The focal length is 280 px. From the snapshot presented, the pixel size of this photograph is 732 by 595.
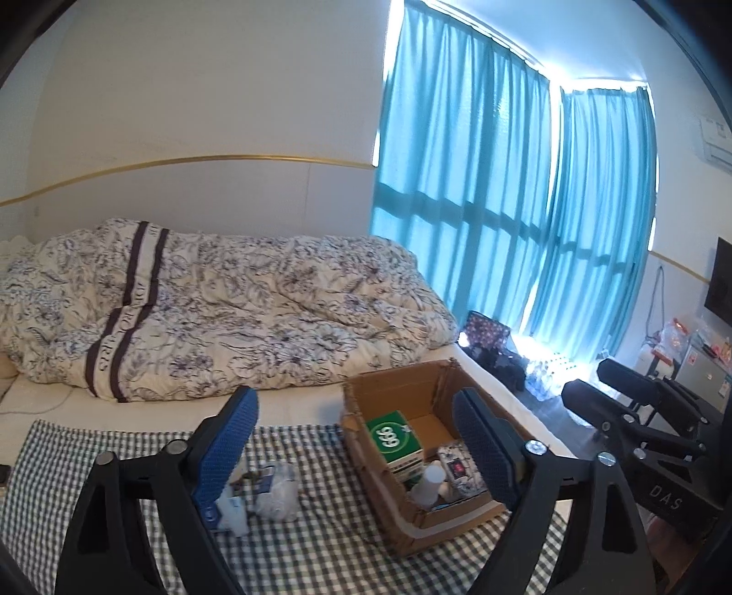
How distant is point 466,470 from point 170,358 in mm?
666

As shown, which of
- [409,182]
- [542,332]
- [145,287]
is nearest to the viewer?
[145,287]

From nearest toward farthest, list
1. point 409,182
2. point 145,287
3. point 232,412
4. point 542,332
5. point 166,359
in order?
point 232,412 → point 166,359 → point 145,287 → point 409,182 → point 542,332

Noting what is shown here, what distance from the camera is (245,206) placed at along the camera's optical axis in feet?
3.762

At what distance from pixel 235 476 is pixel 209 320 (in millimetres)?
489

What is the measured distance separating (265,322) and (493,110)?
1.913 m

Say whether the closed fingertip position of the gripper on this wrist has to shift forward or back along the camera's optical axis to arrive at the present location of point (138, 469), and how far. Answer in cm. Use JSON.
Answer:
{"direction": "back", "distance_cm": 7.2}

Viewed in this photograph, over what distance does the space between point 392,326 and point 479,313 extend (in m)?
1.582

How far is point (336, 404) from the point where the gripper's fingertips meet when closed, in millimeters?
505

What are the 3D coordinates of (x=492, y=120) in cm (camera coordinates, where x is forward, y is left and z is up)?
(138.0, -91.1, 128.3)

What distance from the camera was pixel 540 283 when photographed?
2.026 meters

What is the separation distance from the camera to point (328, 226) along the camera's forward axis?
1.325 m

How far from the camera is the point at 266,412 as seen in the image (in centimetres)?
55.9

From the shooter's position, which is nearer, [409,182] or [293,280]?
[293,280]

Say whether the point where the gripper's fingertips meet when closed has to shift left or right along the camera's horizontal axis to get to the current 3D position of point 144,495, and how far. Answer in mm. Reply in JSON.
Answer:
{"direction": "left", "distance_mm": 68}

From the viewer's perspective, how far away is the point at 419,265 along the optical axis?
1671 mm

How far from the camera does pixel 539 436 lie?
0.502 metres

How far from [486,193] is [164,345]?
1.903m

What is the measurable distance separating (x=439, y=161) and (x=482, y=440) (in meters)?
1.678

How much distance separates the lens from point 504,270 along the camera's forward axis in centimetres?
193.0

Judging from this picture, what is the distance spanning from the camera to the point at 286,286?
85.4 cm

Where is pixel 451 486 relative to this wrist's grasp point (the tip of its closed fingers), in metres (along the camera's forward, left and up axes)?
(0.247, -0.158, -0.245)

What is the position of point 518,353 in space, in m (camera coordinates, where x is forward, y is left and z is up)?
(1.922, -1.277, -0.307)

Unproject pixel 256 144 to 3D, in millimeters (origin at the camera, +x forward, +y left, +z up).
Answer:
(1050, 443, 762)

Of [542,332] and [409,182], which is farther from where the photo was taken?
[542,332]

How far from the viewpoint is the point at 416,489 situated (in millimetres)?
350

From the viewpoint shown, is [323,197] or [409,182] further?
[409,182]
